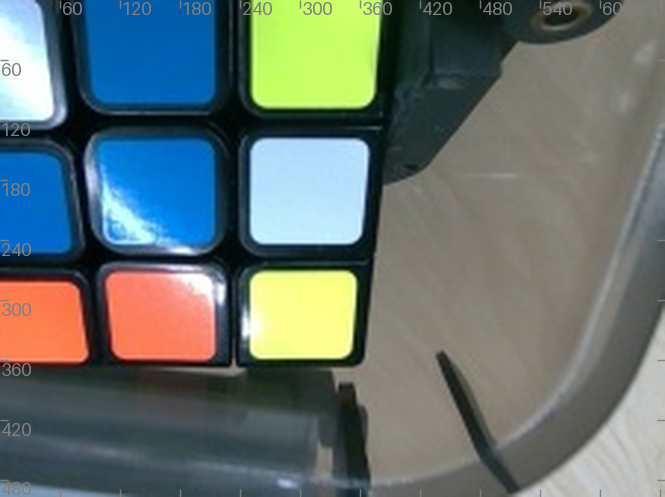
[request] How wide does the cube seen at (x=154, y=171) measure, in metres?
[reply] Around 0.016 meters
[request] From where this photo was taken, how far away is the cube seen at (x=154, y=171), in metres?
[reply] Around 0.082 meters
